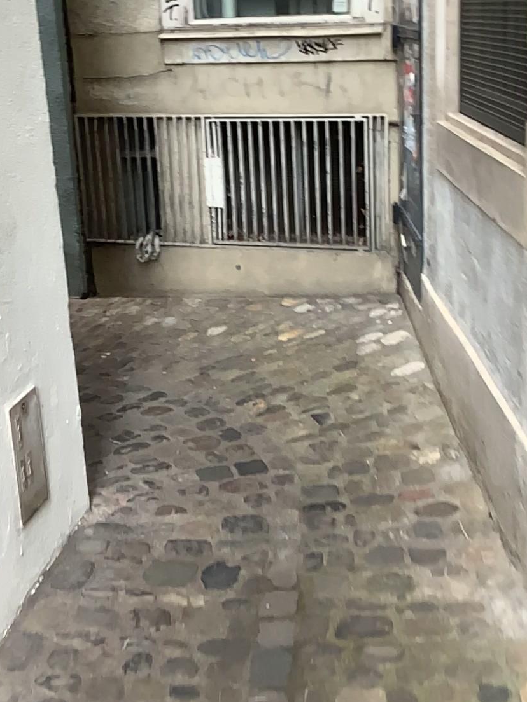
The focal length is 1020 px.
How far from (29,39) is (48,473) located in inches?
42.6

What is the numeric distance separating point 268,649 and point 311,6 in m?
3.23

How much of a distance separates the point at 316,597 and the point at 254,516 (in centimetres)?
42

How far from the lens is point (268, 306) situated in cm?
449

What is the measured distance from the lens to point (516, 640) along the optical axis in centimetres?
224

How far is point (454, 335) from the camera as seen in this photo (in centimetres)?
309

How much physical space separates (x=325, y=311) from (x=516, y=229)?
208cm

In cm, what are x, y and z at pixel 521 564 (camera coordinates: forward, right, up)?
(240, 60, -49)

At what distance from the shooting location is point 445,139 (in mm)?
3126

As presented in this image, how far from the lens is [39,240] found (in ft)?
8.24

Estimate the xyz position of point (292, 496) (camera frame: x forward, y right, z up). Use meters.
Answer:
(2.90, 0.08, -0.41)

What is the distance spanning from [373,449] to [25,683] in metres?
1.31

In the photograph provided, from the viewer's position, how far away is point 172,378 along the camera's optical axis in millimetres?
3840

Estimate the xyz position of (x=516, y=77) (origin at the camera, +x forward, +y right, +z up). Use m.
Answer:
(2.50, 0.64, 0.69)

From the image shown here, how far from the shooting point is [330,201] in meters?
4.51

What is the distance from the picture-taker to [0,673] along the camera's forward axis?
2241 millimetres

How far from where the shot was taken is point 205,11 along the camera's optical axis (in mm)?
4652
